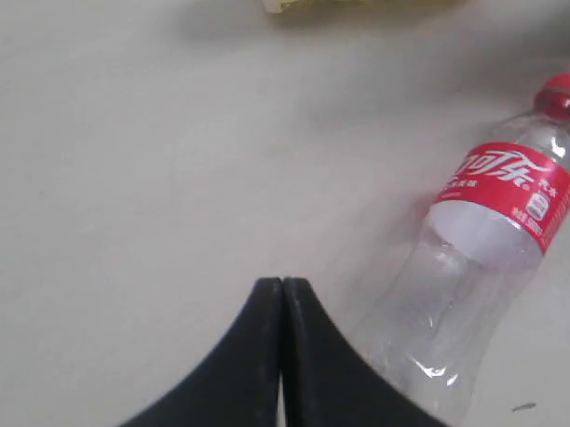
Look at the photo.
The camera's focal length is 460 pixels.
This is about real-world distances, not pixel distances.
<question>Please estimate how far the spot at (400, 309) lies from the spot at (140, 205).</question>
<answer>17.6 cm</answer>
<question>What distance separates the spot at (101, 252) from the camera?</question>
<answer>Close to 28.9 cm.</answer>
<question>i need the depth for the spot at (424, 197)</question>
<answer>I'd estimate 30.2 cm.</answer>
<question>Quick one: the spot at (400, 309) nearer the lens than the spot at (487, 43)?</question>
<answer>Yes</answer>
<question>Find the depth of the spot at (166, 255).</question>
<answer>Maybe 28.8 cm.</answer>
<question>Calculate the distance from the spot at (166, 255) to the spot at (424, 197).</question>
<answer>Looks like 17.0 cm.</answer>
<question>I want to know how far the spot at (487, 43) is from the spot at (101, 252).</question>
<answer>32.0 cm or so.</answer>
